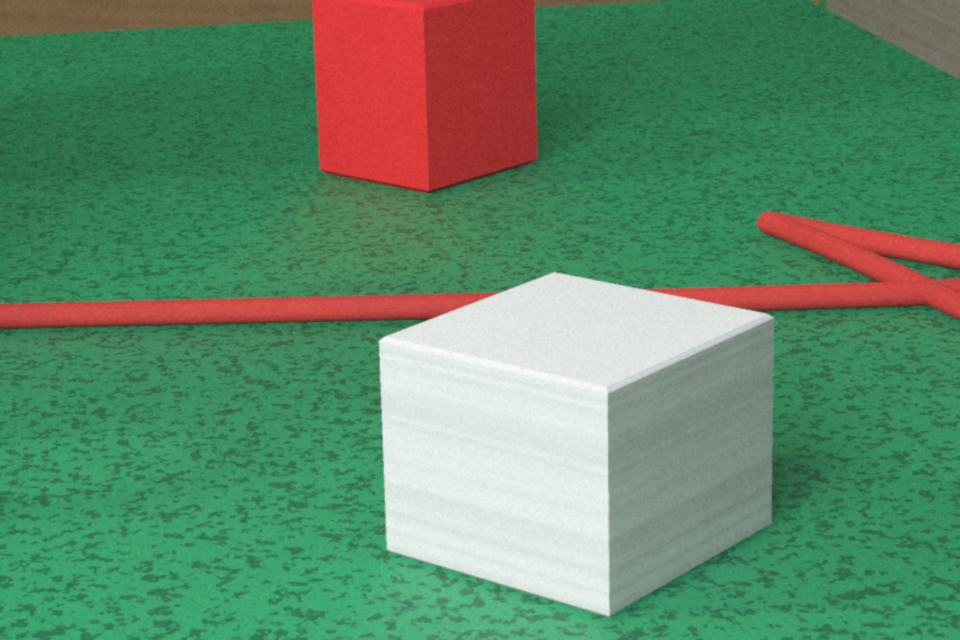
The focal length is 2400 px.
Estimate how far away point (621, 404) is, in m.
0.334
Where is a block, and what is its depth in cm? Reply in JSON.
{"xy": [578, 438], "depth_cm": 33.7}
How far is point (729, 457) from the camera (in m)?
0.360
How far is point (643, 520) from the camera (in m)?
0.344
